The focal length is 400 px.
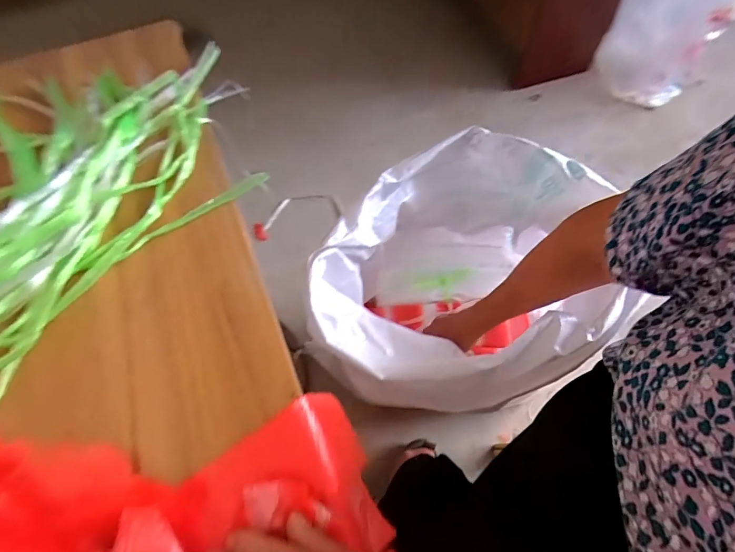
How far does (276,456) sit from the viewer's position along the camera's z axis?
29.2 centimetres

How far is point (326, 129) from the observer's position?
97.9 cm

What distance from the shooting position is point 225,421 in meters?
0.317

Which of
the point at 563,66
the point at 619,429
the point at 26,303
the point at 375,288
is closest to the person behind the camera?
the point at 619,429

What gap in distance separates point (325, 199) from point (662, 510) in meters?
0.827

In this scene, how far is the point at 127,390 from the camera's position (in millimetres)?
332

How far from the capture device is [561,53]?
0.996 m

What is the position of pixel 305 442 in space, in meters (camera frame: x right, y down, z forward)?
(-0.048, 0.128, 0.305)

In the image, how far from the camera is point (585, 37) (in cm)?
100.0

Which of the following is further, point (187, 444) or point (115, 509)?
point (187, 444)

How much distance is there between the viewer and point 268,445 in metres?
0.296

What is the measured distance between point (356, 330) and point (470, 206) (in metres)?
0.261

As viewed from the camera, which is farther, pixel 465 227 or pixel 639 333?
pixel 465 227

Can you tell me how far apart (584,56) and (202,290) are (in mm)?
1154

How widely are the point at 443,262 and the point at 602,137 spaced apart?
523mm

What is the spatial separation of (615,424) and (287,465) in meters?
0.246

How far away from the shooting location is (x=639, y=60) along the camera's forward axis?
0.902 meters

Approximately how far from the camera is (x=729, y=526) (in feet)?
0.738

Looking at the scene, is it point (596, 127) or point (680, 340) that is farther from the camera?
point (596, 127)

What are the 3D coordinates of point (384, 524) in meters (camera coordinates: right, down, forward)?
(0.013, 0.200, 0.318)

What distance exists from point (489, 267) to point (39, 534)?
72.8cm

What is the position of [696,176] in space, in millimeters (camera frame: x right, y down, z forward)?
(210, -64, 252)

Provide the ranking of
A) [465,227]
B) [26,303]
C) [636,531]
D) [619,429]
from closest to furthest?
[636,531], [619,429], [26,303], [465,227]
